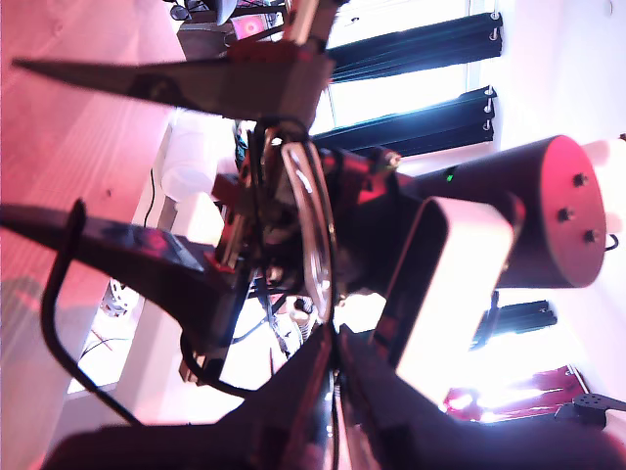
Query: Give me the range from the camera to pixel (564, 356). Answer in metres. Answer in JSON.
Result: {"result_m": 3.56}
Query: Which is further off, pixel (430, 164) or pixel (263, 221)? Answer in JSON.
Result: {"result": "pixel (430, 164)"}
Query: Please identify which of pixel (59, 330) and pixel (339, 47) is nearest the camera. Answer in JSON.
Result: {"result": "pixel (59, 330)"}
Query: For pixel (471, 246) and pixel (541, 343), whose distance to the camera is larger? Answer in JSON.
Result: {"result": "pixel (541, 343)"}
